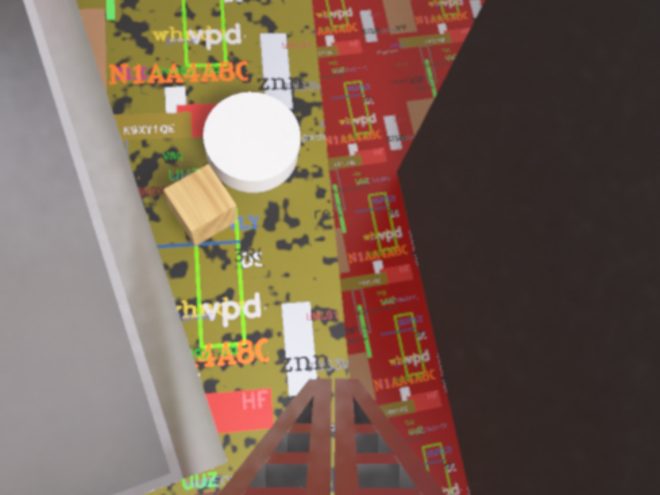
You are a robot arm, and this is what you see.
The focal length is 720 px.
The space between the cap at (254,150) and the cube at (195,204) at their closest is 0.4 centimeters.
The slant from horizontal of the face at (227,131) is 0°.
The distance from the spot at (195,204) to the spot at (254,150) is 4.2 centimeters.
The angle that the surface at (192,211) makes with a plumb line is 90°.
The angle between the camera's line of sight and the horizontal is 73°.
